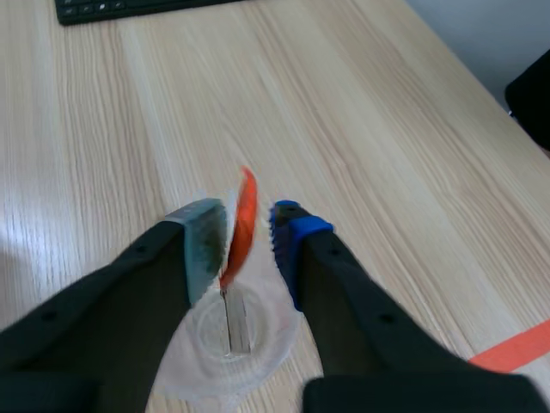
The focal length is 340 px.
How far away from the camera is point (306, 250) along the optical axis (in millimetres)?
96

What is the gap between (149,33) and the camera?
424 millimetres

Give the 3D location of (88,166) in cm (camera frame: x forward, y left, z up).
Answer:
(32.8, 18.8, 3.8)

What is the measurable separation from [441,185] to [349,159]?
98 mm

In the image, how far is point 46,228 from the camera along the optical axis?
0.970ft

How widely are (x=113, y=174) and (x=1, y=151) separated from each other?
118 millimetres

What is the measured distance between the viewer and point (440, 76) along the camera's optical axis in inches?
16.58

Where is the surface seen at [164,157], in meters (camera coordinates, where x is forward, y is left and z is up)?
(0.338, 0.117, 0.047)

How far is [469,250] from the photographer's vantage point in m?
0.311

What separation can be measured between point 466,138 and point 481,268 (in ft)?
0.502

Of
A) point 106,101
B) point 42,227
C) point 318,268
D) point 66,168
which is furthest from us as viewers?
point 106,101

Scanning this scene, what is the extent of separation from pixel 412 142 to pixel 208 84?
241mm

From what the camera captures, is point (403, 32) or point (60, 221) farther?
point (403, 32)

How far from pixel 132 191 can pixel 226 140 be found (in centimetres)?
10.6

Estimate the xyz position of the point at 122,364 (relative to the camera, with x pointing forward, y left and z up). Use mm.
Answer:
(72, 34, -35)

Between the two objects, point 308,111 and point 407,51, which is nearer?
point 308,111

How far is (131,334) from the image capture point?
0.248 feet

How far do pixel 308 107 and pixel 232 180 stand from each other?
128mm

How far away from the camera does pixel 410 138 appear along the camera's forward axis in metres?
0.371

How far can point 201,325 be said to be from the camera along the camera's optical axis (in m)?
0.266

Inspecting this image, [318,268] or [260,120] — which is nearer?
[318,268]

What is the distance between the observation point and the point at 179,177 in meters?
0.328

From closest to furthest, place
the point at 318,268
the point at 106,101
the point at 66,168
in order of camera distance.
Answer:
the point at 318,268, the point at 66,168, the point at 106,101
